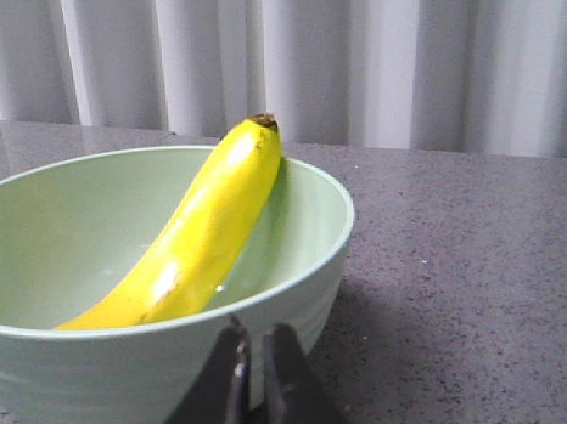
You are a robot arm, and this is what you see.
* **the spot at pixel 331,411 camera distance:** 8 cm
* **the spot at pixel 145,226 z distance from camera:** 37 cm
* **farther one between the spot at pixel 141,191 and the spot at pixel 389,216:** The spot at pixel 389,216
